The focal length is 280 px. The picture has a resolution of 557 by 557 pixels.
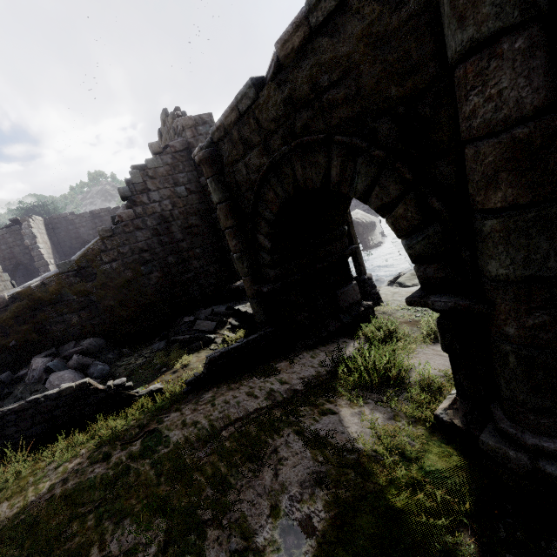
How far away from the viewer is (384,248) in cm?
2836

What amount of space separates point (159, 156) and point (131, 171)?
119 centimetres

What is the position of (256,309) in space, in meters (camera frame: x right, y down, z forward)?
(-0.58, 0.81, 7.31)

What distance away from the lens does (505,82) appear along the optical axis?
2.07m

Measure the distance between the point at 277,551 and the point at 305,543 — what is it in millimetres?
281

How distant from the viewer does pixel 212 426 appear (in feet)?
15.1

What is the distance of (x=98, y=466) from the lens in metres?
4.12

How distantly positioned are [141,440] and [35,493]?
1362mm

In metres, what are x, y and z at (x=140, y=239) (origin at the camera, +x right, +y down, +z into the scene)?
(-5.17, -1.45, 10.44)

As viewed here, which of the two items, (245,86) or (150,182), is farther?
(150,182)

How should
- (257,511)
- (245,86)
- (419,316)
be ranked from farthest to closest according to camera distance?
(419,316) > (245,86) > (257,511)

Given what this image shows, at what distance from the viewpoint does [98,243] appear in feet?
32.3

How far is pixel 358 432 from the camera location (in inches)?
154

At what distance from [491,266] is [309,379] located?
3.93 m

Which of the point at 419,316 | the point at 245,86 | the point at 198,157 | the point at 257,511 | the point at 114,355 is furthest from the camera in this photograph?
the point at 114,355

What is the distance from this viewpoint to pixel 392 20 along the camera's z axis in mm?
2734

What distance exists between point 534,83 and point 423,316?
23.8ft

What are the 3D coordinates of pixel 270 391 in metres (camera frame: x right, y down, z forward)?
(-0.16, 2.16, 5.34)

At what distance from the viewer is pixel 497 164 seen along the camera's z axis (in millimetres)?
2260

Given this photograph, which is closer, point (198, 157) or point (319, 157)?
point (319, 157)

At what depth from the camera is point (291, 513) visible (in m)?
2.96

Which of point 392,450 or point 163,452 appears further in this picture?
point 163,452

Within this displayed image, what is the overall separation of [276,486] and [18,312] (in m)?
10.0
